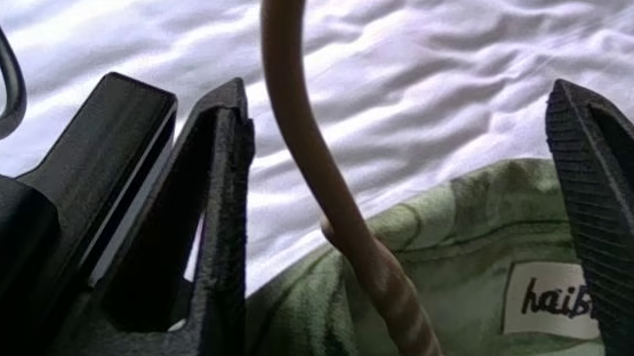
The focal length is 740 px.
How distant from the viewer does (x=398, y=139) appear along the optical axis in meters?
0.568

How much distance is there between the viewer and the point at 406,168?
0.563 m

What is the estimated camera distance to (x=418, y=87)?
1.911 ft

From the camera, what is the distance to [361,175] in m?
0.560

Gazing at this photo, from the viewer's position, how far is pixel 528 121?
579 mm

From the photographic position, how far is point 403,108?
57.5cm

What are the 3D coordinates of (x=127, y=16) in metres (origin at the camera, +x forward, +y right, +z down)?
(0.590, -0.152, -0.130)

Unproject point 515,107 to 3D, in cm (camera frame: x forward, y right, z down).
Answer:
(58.1, 15.9, -5.6)

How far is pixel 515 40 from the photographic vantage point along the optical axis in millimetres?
600

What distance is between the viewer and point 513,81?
1.933ft

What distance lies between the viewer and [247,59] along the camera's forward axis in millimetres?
586

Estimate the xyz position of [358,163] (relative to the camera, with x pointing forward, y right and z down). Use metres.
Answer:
(0.562, 0.032, -0.011)
